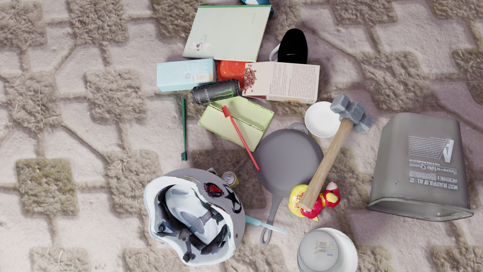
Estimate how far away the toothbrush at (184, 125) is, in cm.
101.9
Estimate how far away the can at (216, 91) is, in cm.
98.9
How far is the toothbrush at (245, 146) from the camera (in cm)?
97.0
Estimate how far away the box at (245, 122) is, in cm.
100.3
